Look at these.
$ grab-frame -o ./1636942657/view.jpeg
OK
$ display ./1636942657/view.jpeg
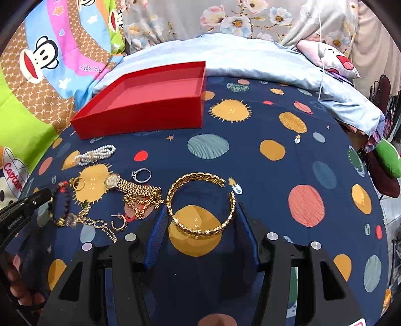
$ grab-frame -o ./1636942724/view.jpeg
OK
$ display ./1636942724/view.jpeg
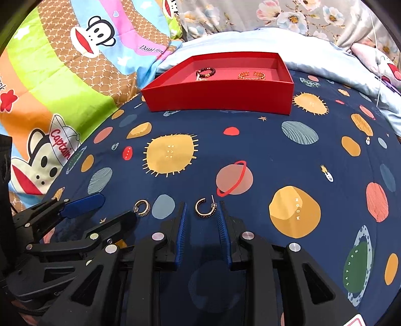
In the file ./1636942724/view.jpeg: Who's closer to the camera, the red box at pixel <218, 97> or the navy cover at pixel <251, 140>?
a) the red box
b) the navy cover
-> b
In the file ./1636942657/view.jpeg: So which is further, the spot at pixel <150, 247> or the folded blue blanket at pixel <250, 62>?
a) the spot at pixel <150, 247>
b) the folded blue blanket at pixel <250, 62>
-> b
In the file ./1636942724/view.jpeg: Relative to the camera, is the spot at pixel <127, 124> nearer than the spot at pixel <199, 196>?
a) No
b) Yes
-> a
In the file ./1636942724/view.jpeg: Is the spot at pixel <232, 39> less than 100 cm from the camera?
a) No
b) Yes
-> b
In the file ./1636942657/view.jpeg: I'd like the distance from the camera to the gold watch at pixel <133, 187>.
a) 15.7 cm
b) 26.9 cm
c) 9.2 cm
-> a
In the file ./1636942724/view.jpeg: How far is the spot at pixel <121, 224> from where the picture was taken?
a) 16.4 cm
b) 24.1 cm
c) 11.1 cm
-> c
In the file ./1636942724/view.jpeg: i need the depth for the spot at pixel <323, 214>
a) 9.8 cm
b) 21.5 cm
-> a
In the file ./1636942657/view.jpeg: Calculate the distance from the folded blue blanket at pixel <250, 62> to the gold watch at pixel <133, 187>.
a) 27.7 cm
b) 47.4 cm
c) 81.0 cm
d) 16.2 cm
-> b
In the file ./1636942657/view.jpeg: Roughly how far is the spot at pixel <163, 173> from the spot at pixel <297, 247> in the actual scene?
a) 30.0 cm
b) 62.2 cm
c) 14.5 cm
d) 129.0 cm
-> c
